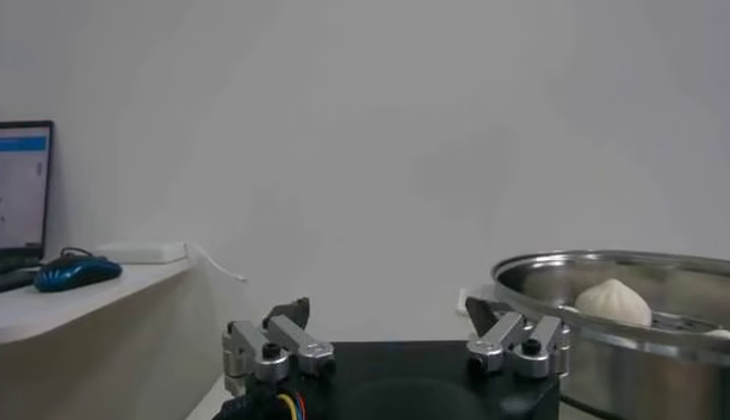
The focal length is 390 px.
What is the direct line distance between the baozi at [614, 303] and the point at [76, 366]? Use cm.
86.7

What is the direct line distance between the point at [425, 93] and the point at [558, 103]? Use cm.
22.5

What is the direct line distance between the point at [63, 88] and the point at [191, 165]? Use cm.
26.3

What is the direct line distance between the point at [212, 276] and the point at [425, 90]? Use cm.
49.1

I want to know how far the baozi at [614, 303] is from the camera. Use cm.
41.7

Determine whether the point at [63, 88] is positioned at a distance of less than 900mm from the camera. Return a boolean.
True

